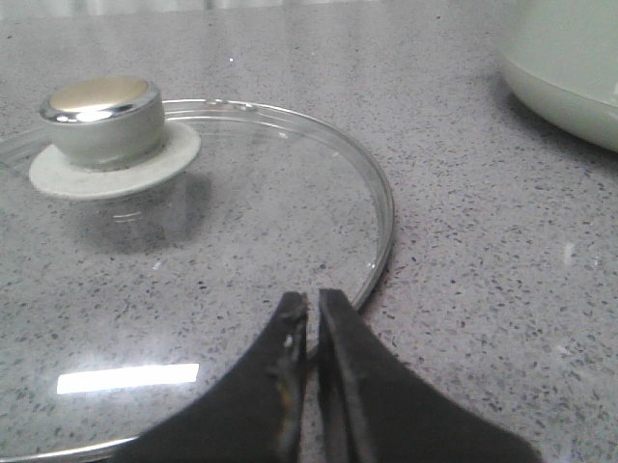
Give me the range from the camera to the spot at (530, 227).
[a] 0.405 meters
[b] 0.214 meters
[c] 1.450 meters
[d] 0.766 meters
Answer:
[b] 0.214 meters
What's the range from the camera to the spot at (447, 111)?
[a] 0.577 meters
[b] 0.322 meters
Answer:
[b] 0.322 meters
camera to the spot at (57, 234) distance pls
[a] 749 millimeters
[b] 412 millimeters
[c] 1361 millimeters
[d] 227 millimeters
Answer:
[d] 227 millimeters
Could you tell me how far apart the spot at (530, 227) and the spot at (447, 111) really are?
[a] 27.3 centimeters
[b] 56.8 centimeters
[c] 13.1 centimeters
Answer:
[c] 13.1 centimeters
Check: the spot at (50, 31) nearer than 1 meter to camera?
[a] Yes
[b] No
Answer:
[a] Yes
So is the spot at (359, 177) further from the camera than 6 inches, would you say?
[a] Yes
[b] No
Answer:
[a] Yes
